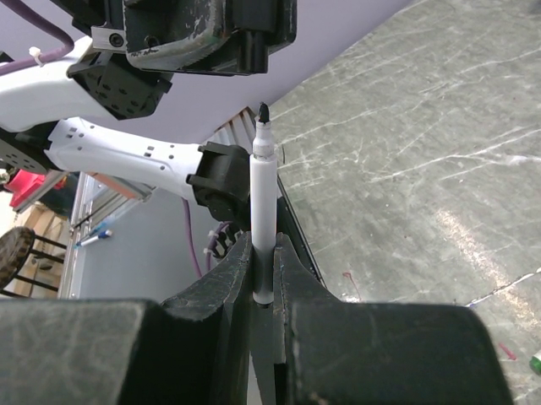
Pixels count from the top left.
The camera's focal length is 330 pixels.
The distance from the camera to pixel [20, 189] minus the distance to pixel [340, 12] comes out to 52.0 cm.
Relative to the camera, pixel [441, 290] sits at a depth of 34.4 cm.
Seen from the camera, of pixel [238, 354] and pixel [335, 250] the further one is pixel [335, 250].
From the viewpoint of this photo, pixel [230, 116] is 72.3 cm away.
